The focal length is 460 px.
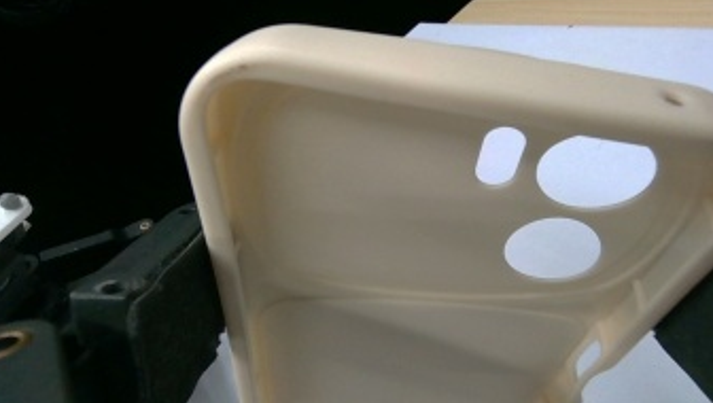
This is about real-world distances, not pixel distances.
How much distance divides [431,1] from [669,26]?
869mm

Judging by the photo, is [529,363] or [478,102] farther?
[529,363]

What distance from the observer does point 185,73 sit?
89.8 centimetres

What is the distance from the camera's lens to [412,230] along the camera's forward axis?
0.079 metres

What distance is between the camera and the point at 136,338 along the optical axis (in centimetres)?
6.4

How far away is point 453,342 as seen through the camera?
9.4cm

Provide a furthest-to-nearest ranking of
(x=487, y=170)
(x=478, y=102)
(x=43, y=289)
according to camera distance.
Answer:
(x=487, y=170), (x=43, y=289), (x=478, y=102)

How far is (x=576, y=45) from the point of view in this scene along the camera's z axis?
33.9 centimetres

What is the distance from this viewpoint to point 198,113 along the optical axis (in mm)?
64

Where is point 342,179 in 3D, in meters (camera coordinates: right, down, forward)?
(-0.002, -0.004, 0.075)

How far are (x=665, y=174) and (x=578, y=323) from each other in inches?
1.36

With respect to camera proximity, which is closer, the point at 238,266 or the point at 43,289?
the point at 238,266

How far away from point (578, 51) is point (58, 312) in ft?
1.201

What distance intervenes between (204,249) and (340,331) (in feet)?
0.109

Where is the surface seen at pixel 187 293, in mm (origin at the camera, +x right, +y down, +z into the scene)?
(-26, 15, 75)

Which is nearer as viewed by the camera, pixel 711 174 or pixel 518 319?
pixel 711 174

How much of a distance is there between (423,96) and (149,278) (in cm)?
4.5

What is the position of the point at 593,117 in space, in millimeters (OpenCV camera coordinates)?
(30, -11, 56)

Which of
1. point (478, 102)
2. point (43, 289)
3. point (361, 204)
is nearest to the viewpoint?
point (478, 102)

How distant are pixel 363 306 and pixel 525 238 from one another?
7.24 inches

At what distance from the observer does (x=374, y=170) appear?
7.3cm

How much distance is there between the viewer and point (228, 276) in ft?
0.270

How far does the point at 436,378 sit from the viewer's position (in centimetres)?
10.2
